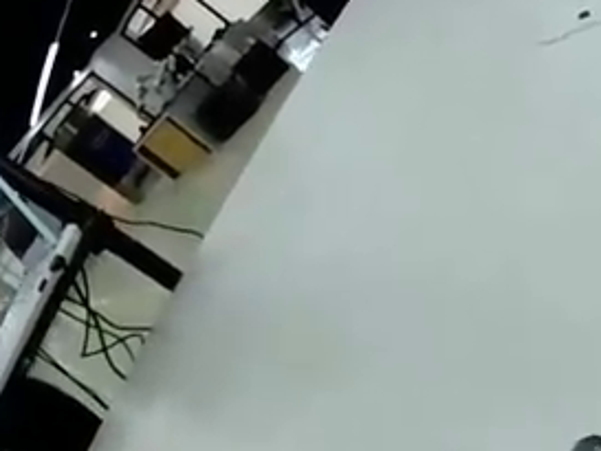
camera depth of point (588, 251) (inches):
7.0
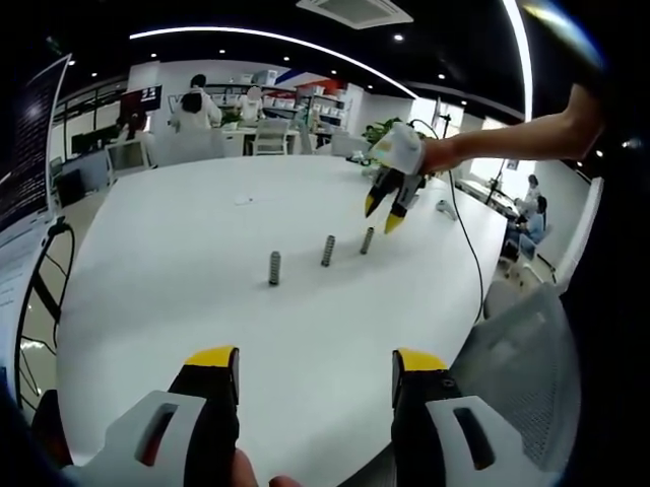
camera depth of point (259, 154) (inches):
109.1
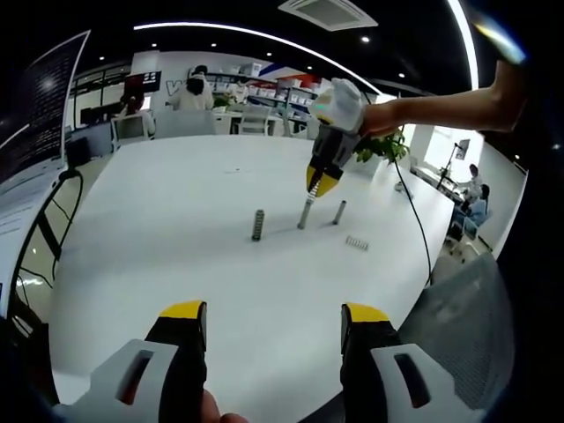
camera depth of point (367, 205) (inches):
21.8
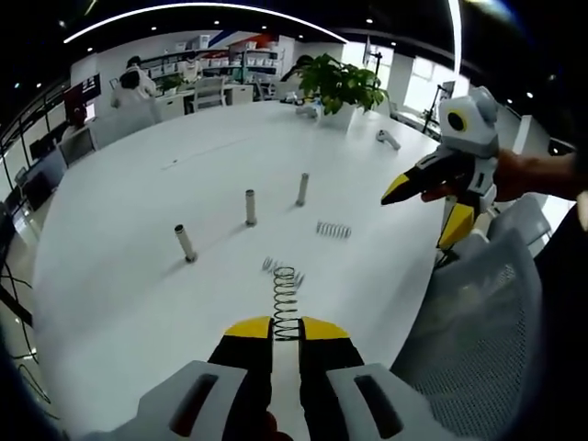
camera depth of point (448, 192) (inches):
7.3
